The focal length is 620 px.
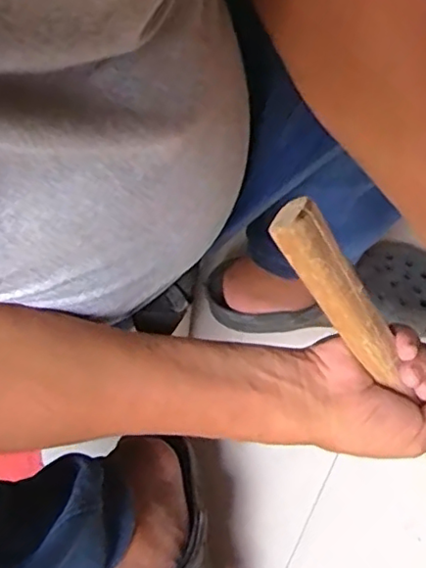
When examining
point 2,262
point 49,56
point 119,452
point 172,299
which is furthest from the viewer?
point 119,452

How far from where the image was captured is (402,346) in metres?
0.388

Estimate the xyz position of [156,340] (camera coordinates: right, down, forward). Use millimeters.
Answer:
(-34, 34, 377)

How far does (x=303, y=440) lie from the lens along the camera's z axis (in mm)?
373

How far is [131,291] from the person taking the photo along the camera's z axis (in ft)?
1.250

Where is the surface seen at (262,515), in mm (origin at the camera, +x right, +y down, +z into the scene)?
(50, 236, 608)

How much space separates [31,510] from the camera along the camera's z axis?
0.431 metres

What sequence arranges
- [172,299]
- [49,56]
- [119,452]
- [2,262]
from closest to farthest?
[49,56] < [2,262] < [172,299] < [119,452]

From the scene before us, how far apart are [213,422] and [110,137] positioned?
16.9cm

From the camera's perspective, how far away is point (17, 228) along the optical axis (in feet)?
1.038

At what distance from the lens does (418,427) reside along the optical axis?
376 mm

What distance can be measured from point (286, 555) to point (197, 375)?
32.3 centimetres

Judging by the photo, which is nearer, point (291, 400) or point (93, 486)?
point (291, 400)

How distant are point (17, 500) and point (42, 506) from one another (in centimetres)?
1.9

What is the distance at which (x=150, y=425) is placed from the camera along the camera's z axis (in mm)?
356

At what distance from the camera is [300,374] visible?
381 mm

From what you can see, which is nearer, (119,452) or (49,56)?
(49,56)

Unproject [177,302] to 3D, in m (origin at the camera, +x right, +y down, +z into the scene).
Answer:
(-0.023, 0.013, 0.421)

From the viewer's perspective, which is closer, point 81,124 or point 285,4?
point 81,124

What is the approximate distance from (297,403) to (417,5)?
231 mm

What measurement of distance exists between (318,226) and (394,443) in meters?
0.143

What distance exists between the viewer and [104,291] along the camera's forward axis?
365 mm

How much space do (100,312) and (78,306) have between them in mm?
17
